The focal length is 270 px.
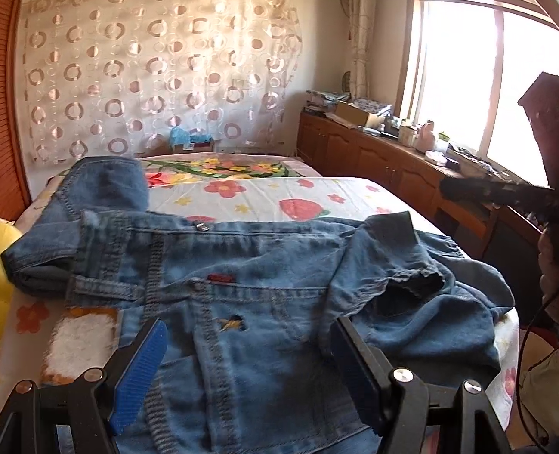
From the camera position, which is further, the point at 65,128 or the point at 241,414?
the point at 65,128

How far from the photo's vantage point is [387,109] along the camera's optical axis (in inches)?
69.47

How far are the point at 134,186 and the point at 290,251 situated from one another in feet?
0.75

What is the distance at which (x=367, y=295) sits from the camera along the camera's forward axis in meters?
0.22

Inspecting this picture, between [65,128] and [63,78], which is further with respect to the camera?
[65,128]

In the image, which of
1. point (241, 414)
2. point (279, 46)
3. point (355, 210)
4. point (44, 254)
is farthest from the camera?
point (279, 46)

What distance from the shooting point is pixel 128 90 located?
147.7 centimetres

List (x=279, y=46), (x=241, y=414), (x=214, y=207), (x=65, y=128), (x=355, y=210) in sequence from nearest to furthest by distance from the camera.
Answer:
(x=241, y=414) → (x=214, y=207) → (x=355, y=210) → (x=65, y=128) → (x=279, y=46)

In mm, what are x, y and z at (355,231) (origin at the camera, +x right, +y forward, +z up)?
(91, 313, -4)

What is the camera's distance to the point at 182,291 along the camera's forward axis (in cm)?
18.8

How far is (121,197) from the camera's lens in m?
0.29

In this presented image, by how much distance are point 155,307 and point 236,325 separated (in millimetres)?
62

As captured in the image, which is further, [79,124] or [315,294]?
[79,124]

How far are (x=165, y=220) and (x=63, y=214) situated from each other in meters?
0.15

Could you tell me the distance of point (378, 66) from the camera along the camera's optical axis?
180.8cm

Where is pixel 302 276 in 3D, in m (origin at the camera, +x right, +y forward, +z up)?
(0.021, 0.241, -0.045)

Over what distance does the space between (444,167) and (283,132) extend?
4.462 ft

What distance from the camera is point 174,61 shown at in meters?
1.53

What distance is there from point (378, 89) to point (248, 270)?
7.202 ft

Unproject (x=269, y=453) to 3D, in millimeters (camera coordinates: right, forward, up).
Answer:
(-1, 108, -124)

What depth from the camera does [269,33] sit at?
5.566 ft

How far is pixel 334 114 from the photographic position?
190.3cm

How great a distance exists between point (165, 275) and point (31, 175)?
7.041ft
